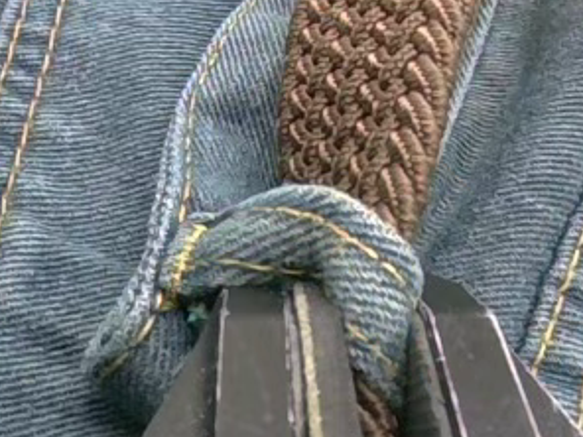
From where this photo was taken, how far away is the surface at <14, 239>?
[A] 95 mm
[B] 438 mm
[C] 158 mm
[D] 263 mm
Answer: [A]
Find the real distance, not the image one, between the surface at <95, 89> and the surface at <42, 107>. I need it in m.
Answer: 0.008 m
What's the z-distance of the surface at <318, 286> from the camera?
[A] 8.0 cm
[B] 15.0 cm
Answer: [A]
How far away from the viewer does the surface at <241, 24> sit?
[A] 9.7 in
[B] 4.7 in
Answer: [B]
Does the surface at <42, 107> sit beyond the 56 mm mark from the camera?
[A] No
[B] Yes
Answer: [B]
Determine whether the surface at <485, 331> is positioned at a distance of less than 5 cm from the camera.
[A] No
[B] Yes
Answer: [A]
